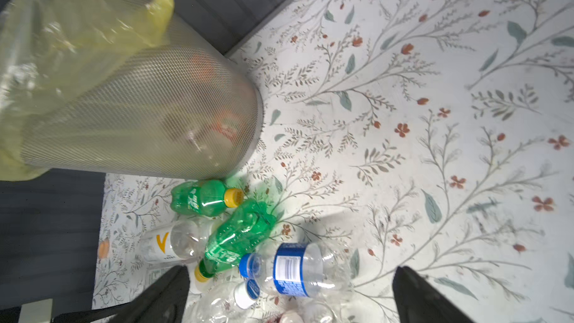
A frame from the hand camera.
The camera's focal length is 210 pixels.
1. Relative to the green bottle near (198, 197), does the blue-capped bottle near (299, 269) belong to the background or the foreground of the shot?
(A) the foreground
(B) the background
A
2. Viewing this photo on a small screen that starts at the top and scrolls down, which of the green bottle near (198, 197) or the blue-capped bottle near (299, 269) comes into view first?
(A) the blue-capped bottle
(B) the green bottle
B
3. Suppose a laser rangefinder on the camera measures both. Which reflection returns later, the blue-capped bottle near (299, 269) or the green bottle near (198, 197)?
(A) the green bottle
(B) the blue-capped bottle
A
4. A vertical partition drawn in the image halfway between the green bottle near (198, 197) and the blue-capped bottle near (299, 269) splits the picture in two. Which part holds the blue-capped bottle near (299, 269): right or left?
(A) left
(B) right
B
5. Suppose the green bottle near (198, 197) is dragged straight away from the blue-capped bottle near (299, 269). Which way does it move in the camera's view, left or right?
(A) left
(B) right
A
